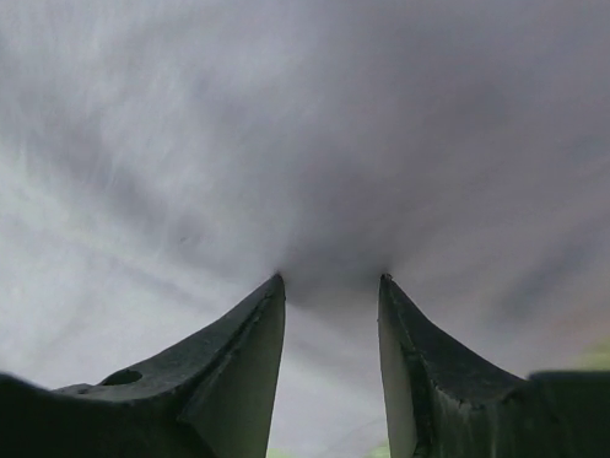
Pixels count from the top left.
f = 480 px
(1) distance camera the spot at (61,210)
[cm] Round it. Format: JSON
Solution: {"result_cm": 14}
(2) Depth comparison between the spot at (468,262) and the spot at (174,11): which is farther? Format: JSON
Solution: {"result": "spot at (468,262)"}
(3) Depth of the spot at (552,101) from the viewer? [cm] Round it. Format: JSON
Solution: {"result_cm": 10}
